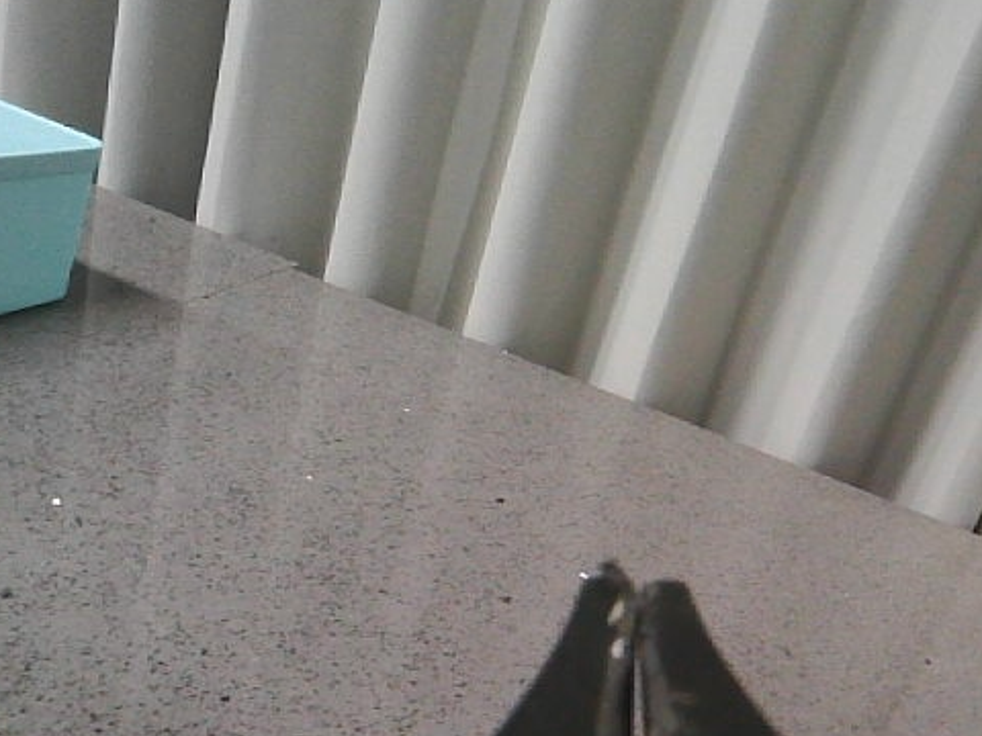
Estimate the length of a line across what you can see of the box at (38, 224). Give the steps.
Real size ≈ 11.3 cm
Endpoints: (38, 117), (38, 303)
Size in pixels = 303 - 117 = 186 px
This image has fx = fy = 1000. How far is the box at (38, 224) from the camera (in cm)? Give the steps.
Depth = focal length · real size / size in pixels = 1000 · 11.3 / 186 = 60.8 cm
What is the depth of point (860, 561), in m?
0.64
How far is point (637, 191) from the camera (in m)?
0.76
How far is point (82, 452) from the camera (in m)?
0.49
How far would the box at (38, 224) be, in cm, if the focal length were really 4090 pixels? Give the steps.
Depth = focal length · real size / size in pixels = 4090 · 11.3 / 186 = 248.5 cm
